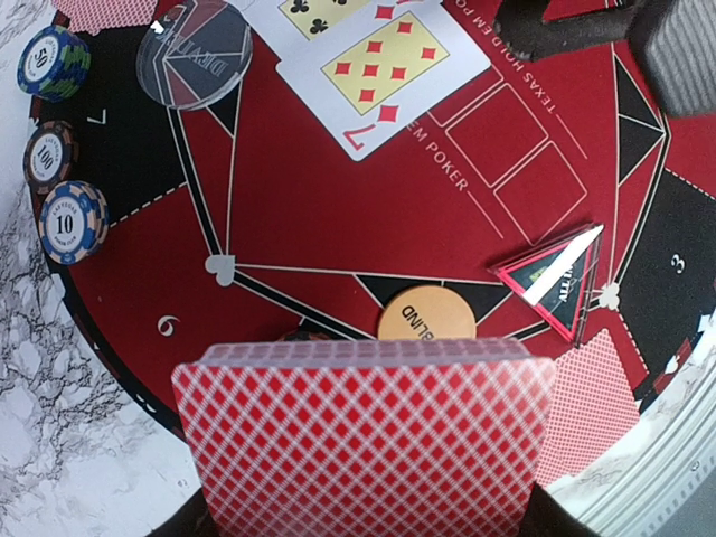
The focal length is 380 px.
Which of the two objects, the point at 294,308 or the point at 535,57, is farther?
the point at 294,308

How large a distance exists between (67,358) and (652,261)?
14.13 inches

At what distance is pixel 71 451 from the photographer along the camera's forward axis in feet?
0.607

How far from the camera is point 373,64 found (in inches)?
6.33

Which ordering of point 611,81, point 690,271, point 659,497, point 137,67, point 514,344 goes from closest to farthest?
1. point 514,344
2. point 137,67
3. point 611,81
4. point 690,271
5. point 659,497

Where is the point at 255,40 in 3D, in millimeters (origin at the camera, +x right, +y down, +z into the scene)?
(-54, -115, 155)

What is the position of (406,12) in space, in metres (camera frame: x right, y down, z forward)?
(0.021, -0.132, 0.157)

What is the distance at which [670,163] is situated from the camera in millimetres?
176

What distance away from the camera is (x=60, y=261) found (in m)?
0.149

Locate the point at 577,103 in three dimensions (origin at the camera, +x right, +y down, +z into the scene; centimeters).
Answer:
(11.5, -9.3, 16.8)

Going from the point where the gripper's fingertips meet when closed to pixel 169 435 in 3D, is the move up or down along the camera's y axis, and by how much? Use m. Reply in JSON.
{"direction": "down", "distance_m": 0.039}

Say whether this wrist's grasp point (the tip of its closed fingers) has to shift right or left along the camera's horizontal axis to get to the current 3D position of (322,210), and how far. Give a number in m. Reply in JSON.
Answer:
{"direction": "left", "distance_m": 0.020}

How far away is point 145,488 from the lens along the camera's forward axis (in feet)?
0.627

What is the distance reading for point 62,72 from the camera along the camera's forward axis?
0.131m

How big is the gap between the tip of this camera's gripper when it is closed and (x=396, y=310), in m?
0.091

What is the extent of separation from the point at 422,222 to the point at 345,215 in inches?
1.41

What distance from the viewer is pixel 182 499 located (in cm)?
19.3

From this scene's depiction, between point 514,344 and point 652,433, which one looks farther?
point 652,433

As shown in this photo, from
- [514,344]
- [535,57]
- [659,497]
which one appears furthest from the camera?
[659,497]

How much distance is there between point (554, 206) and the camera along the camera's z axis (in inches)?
6.92

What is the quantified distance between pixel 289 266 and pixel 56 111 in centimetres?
16.9

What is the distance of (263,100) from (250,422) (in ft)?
0.500

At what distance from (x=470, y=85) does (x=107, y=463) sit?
0.310m

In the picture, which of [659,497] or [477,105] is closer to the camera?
[477,105]

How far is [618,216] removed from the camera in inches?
7.02

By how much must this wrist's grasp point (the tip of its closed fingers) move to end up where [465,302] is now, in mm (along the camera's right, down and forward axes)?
(48, -40, 87)

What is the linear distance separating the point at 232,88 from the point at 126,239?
0.092 meters
